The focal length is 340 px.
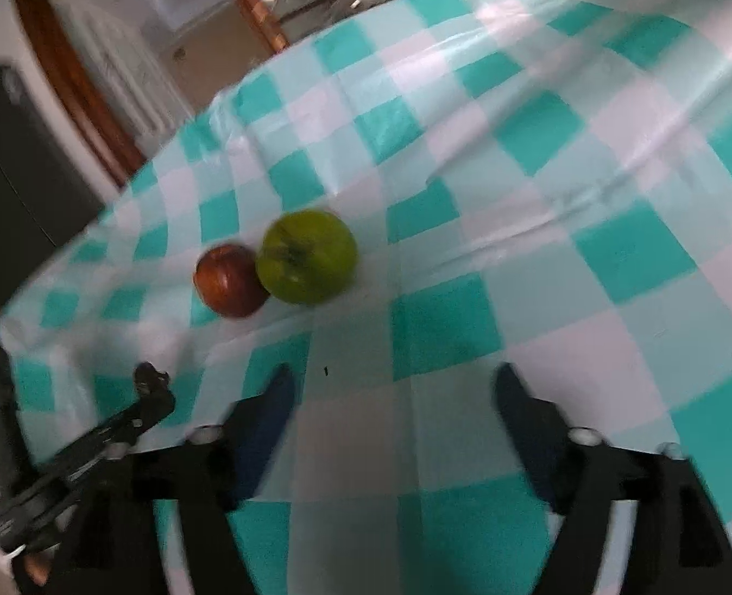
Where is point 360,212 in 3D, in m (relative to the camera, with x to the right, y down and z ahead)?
(-0.005, -0.077, 0.298)

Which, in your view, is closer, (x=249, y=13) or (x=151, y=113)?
(x=249, y=13)

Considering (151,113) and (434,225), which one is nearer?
(434,225)

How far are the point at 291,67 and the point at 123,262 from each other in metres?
0.33

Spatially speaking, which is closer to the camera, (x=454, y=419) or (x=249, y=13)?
(x=454, y=419)

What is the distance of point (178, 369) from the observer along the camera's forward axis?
0.29 metres

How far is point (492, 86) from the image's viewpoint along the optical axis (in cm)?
23.7

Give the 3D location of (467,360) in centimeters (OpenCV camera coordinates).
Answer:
(4.7, 3.0, 15.1)

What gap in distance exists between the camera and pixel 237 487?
0.07 metres

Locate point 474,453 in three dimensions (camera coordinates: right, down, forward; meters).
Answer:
(0.043, 0.064, 0.120)

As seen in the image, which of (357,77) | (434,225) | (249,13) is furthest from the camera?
(249,13)

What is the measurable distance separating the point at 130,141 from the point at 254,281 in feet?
4.14

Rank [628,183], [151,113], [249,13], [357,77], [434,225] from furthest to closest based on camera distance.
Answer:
[151,113] > [249,13] > [357,77] > [434,225] > [628,183]

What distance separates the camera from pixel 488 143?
21.9cm

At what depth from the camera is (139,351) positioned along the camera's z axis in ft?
0.96

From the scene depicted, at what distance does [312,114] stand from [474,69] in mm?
171

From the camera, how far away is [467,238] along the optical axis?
0.678 feet

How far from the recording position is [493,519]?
0.322 feet

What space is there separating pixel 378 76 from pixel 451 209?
0.17 meters

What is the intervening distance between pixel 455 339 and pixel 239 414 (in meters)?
0.11

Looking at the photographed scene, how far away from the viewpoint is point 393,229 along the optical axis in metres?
0.26

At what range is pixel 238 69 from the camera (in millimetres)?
3139

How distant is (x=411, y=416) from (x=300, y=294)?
0.351 ft
